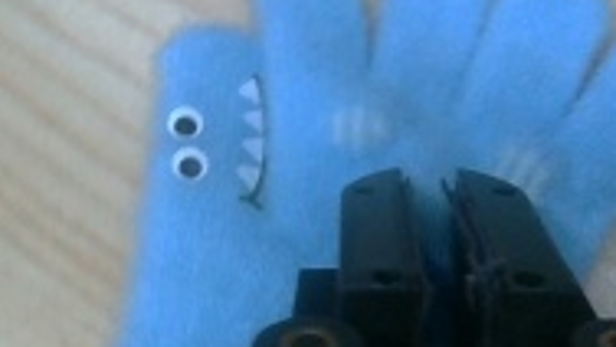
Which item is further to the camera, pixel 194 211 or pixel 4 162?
pixel 4 162

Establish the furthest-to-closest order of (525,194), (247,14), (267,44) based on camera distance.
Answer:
(247,14), (267,44), (525,194)

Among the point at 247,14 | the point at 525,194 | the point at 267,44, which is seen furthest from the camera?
the point at 247,14

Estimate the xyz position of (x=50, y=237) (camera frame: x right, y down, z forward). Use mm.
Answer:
(-42, 11, 120)

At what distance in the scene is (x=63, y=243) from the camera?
119mm

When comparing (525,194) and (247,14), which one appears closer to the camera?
(525,194)

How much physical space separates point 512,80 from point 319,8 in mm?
33

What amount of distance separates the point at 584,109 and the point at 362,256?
46mm

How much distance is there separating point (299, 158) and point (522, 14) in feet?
0.145

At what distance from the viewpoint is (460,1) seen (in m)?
0.117

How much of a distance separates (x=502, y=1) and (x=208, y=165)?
5.5cm

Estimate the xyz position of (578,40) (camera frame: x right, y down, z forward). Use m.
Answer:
(0.043, -0.021, 0.110)

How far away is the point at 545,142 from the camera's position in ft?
0.335

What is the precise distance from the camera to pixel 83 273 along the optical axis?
0.117m

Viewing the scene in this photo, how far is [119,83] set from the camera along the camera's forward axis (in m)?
0.131

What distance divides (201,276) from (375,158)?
0.029m

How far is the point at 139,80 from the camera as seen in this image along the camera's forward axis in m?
0.131

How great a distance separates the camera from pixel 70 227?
0.395 feet

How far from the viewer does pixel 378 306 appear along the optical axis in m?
0.075

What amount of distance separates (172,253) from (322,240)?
0.068ft

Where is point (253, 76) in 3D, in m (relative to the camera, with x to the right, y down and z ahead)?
(-0.008, -0.015, 0.110)

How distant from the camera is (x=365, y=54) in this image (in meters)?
0.113
